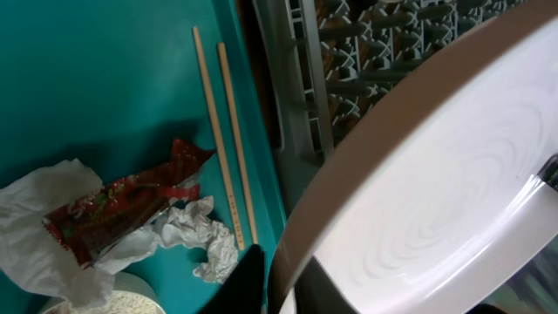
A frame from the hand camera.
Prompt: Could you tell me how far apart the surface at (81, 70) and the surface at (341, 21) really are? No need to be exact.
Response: About 25 centimetres apart.

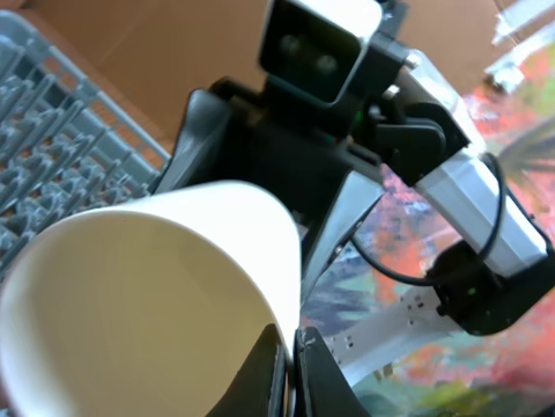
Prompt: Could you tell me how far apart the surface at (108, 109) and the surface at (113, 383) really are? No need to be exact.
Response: About 63 centimetres apart.

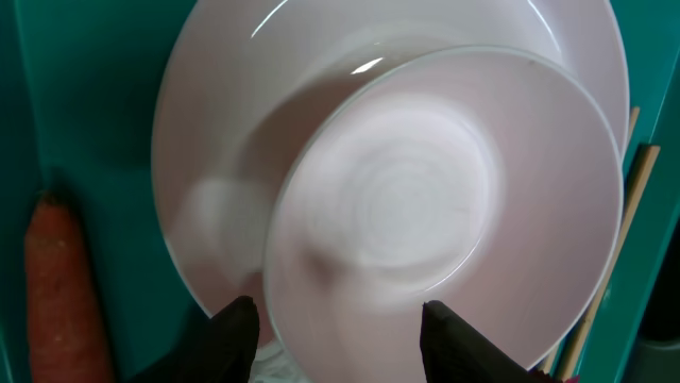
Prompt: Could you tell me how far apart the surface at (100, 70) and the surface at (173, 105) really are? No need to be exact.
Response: About 3 centimetres apart.

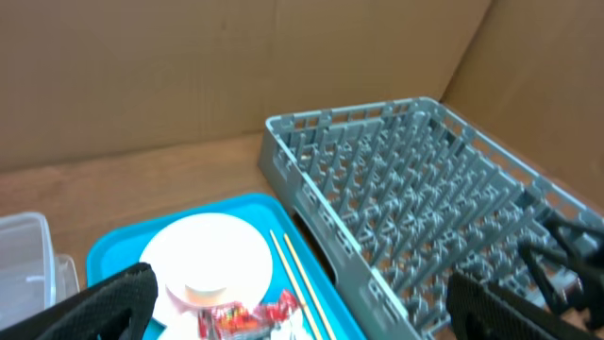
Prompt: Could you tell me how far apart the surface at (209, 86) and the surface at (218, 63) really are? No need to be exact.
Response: About 5 centimetres apart.

